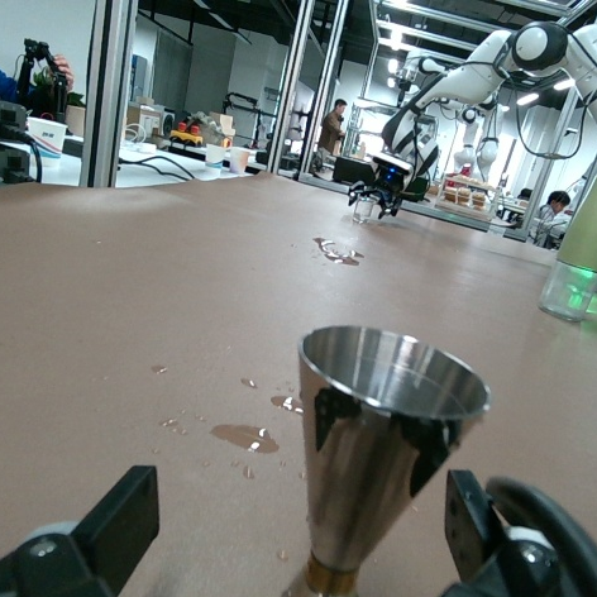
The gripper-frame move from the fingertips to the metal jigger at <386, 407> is 2.1cm right, 4.8cm up and 6.3cm back.
